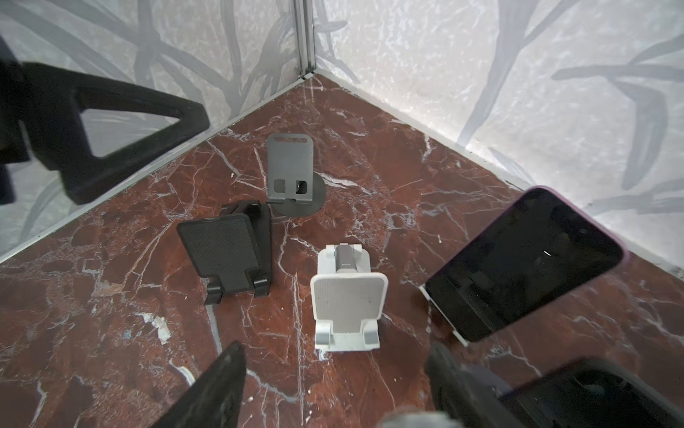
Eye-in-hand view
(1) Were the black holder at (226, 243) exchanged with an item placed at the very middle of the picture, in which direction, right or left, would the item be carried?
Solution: Left.
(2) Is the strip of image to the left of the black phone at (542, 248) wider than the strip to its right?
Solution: Yes.
